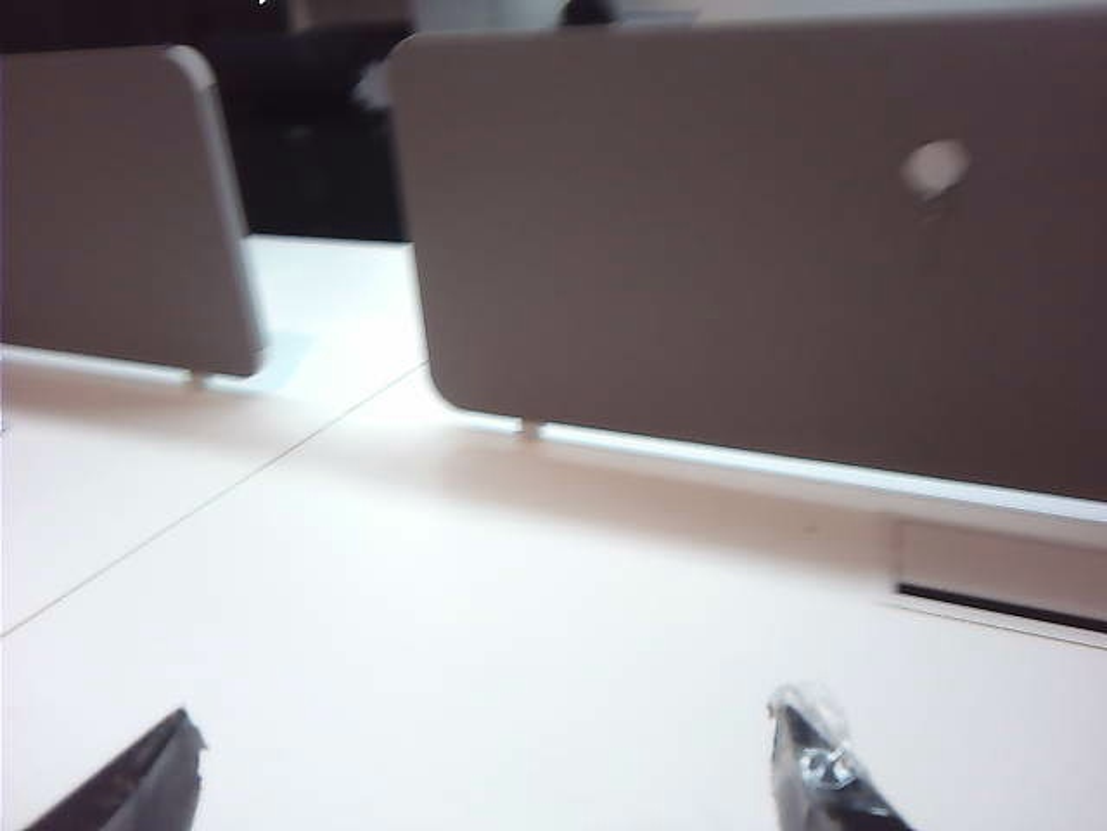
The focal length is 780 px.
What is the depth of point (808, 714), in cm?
42.0
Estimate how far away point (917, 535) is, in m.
0.57
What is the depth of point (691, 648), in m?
0.47
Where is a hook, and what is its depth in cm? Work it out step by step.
Location: (936, 165)
Edges: (923, 146), (951, 189)
Size in the image = sqrt((951 - 923)^2 + (189 - 146)^2) = 51 px
Physical size ≈ 3.4 cm
Depth = focal length * physical size / size in the image = 780 * 3.4 / 51 = 52.0 cm
